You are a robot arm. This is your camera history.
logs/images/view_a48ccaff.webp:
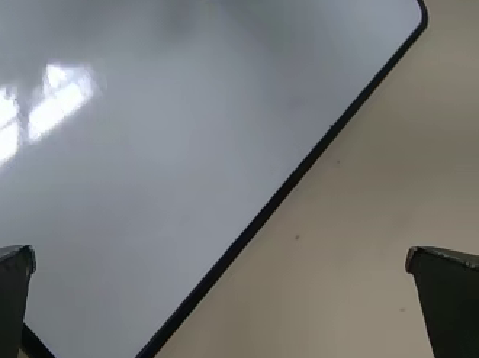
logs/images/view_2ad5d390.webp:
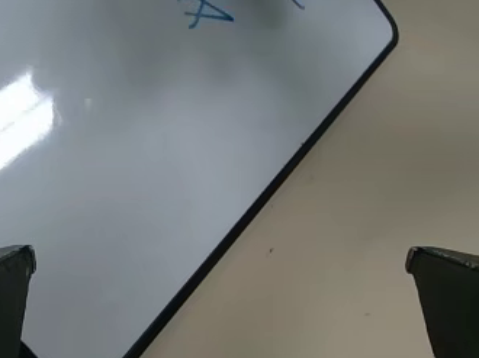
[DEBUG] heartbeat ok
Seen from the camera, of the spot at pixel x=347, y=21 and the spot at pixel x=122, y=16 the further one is the spot at pixel x=347, y=21.
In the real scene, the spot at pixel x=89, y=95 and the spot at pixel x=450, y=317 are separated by 6 inches, point to point.
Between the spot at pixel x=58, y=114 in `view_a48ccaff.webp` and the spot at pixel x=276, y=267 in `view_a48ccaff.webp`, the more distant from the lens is the spot at pixel x=276, y=267 in `view_a48ccaff.webp`.
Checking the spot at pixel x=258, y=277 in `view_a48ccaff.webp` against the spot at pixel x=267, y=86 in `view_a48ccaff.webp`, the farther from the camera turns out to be the spot at pixel x=267, y=86 in `view_a48ccaff.webp`.
